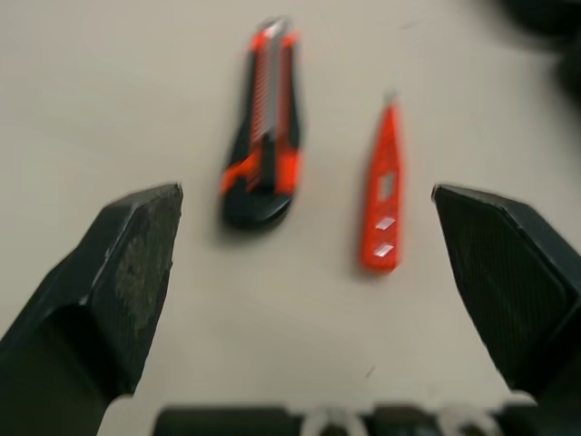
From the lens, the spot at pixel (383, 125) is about 0.201 m away.
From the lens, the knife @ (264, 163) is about 0.175 m away.
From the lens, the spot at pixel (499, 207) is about 0.071 m away.
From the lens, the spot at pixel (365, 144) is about 0.199 m away.
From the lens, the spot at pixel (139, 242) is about 0.069 m away.
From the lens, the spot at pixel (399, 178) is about 0.182 m away.
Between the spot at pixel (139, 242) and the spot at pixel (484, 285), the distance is 0.071 m.
